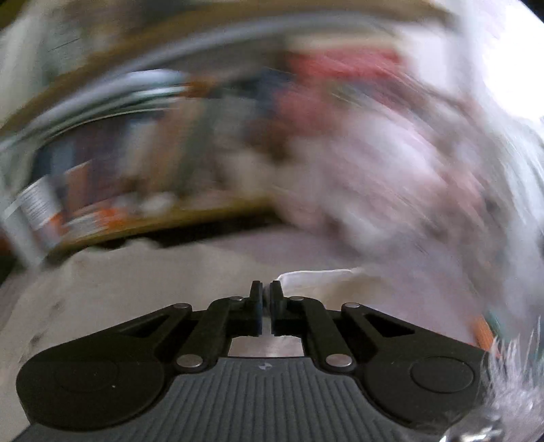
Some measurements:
is pixel (404, 260) further away than 12 centimeters from cam
A: Yes B: No
Answer: A
Which is at less depth: pixel (166, 275) or pixel (340, 157)?
A: pixel (340, 157) B: pixel (166, 275)
Answer: A
Distance from pixel (481, 215) to pixel (166, 275)?
A: 44.8 centimeters B: 18.5 centimeters C: 28.7 centimeters D: 11.8 centimeters
Answer: A
ok so pixel (434, 77) and pixel (481, 215), which one is further away from the camera in this shot
A: pixel (434, 77) B: pixel (481, 215)
Answer: A
